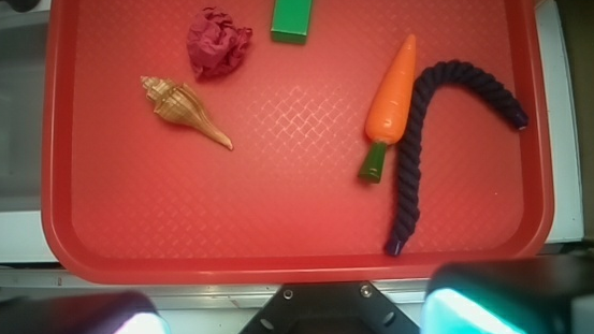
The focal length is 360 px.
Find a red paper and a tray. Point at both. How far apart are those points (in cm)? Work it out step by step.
Red paper: pixel (218, 42), depth ≈ 26.3 cm
Tray: pixel (243, 229), depth ≈ 27.9 cm
Difference across the image ≈ 14.3 cm
Depth difference = 27.9 - 26.3 = 1.6 cm
Distance = √(difference across the image² + depth difference²) = √(14.3² + 1.6²) = 14.4 cm
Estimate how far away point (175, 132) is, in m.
0.282
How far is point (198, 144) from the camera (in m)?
0.282
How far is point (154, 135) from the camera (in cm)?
28.1
